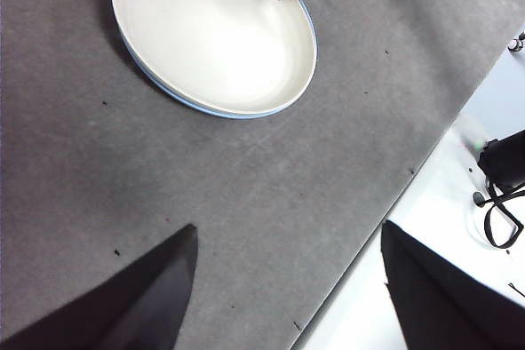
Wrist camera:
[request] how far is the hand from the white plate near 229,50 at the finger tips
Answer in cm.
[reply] About 31.8 cm.
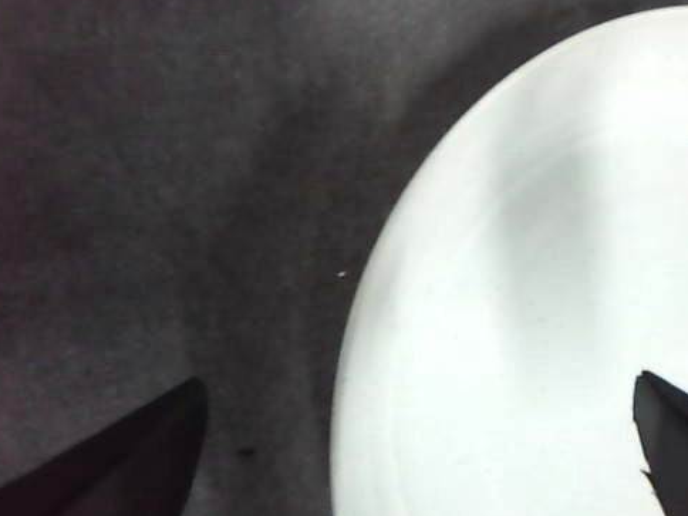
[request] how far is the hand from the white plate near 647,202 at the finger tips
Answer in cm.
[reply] About 9.4 cm.
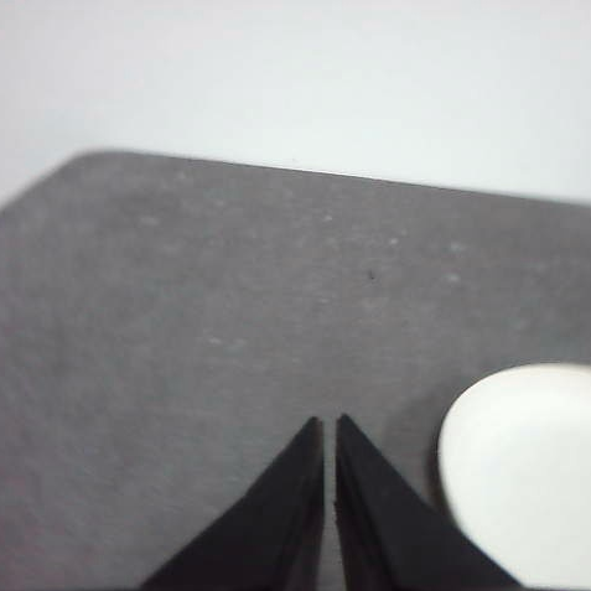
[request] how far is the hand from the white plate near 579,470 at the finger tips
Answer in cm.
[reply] About 23.8 cm.
